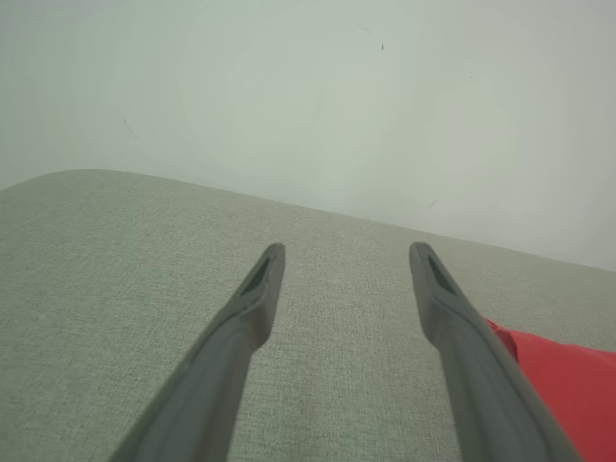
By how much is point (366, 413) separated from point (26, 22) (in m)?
0.757

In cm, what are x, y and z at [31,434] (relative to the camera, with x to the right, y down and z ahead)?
(-14.6, 10.7, 16.4)

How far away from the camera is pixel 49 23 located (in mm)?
530

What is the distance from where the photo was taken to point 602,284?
1.394 ft

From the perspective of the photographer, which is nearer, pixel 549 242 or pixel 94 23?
pixel 94 23

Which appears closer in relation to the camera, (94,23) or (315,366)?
(315,366)

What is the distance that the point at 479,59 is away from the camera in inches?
19.98

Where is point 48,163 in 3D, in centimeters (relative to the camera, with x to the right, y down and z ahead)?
(-49.5, -12.9, 63.4)

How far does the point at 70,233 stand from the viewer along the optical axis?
0.313m

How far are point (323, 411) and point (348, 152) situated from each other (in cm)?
48.5

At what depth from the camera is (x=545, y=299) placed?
345 mm

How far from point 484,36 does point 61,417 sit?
0.690 m

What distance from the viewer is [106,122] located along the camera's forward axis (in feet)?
1.956

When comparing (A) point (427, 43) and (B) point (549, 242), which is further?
(B) point (549, 242)

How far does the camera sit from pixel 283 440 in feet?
0.579

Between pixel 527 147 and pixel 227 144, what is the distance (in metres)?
0.579

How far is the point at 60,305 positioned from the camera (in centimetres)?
23.6
